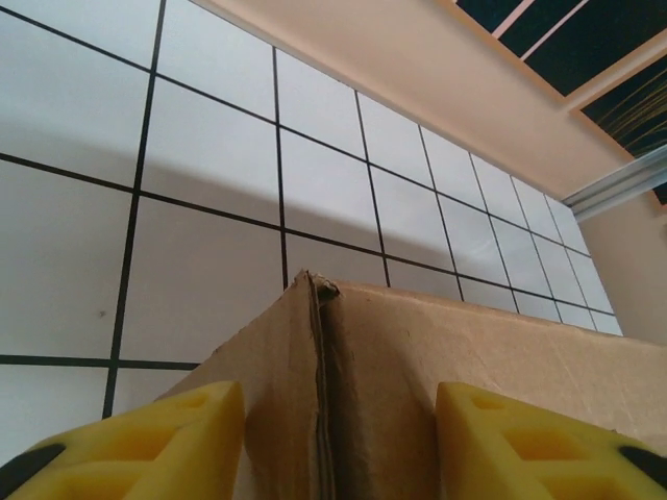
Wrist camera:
**Give me the depth of the surface at (561, 319).**
about 51.4 centimetres

**What's the camera's distance to the surface at (210, 182)?**
about 27.6 centimetres

**how far away is the surface at (561, 319) from the surface at (573, 243)**
about 19.8 centimetres

**From the camera's point of view, is the surface at (101, 174) or the surface at (573, 243) farther away?**
the surface at (573, 243)

**Estimate the camera's range to the surface at (409, 216).**
about 40.3 centimetres

**Work out how far the surface at (355, 109) is from the camera's viewpoint.**
about 42.5 centimetres

**Range to the surface at (297, 225)?**
about 30.8 centimetres

